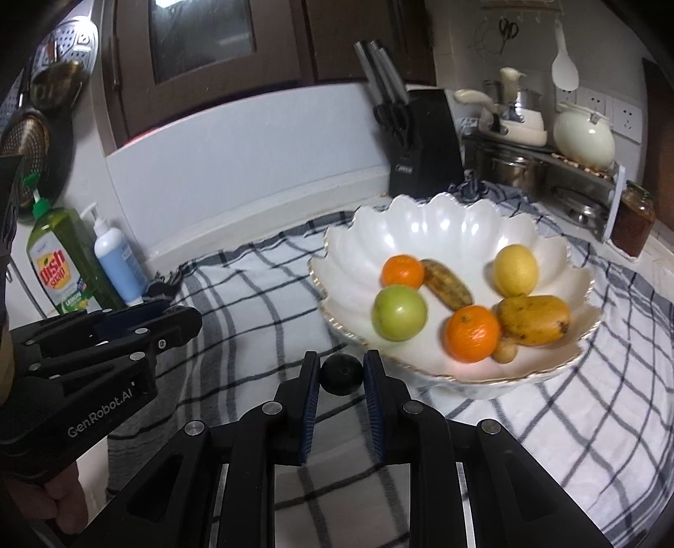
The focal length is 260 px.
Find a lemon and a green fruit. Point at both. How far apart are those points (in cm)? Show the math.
Lemon: at (516, 267), depth ≈ 21.8 cm
Green fruit: at (399, 311), depth ≈ 20.3 cm
Offset in the image plane ≈ 13.6 cm
Depth offset = 21.8 - 20.3 = 1.5 cm
Total distance = √(offset in the image plane² + depth offset²) = √(13.6² + 1.5²) = 13.7 cm
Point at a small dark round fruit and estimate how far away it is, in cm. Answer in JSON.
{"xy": [340, 377], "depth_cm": 11.5}
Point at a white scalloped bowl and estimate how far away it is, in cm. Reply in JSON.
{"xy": [450, 232], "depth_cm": 32.0}
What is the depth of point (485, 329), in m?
0.18
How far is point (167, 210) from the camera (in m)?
0.36
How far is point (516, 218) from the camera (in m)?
0.27
